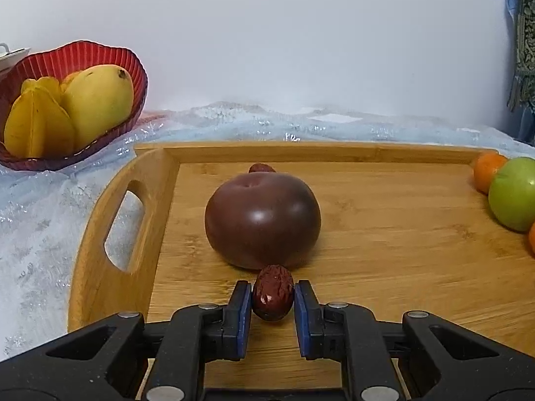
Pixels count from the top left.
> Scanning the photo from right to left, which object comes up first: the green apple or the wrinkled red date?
The green apple
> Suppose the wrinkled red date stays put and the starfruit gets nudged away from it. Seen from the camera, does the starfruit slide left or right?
Left
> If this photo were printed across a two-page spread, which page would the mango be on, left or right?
Left
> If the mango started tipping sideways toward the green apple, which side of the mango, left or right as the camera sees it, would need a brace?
Right
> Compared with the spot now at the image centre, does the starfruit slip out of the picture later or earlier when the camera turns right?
Earlier
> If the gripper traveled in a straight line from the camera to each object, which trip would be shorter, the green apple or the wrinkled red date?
The wrinkled red date
